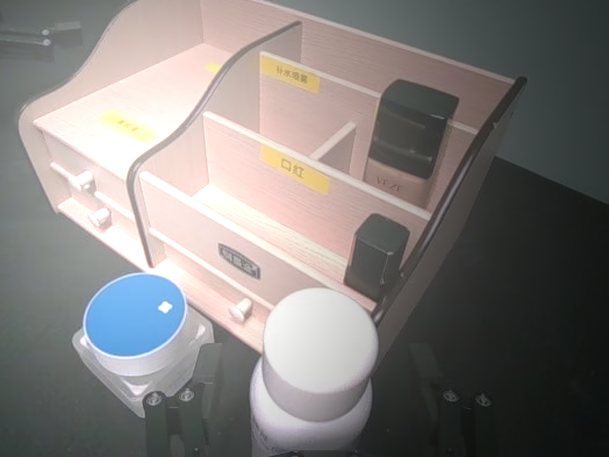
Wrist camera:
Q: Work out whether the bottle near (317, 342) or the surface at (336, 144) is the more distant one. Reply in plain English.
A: The surface at (336, 144) is farther.
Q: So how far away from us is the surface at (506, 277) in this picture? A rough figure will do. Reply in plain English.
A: About 347 mm.
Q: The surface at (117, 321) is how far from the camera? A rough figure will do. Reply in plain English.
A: I'd estimate 238 mm.
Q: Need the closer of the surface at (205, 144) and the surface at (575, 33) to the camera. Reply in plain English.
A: the surface at (205, 144)
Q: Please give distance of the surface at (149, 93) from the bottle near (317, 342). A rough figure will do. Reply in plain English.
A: I'd say 276 mm.
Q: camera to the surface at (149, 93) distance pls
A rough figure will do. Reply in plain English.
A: Somewhere near 344 mm.
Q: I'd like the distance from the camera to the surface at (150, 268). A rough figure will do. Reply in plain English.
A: The surface at (150, 268) sits about 324 mm away.
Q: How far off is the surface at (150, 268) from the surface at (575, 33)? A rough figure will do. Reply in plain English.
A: Best guess: 383 mm.
